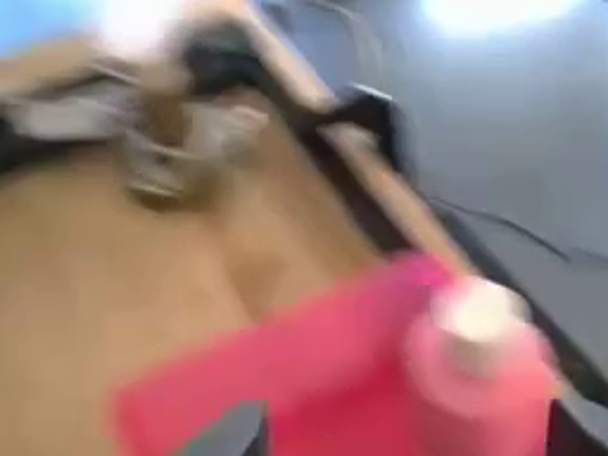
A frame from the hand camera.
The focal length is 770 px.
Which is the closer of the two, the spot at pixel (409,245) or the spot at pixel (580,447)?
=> It looks like the spot at pixel (580,447) is nearer.
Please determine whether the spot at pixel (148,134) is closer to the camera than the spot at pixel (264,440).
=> no
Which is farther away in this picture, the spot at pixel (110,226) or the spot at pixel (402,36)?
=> The spot at pixel (402,36) is the more distant one.
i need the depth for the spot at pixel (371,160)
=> 55.8 cm from the camera.
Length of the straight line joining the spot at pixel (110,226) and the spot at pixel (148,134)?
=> Around 7.1 cm, point to point.
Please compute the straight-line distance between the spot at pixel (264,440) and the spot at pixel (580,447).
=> That's roughly 3.8 cm.
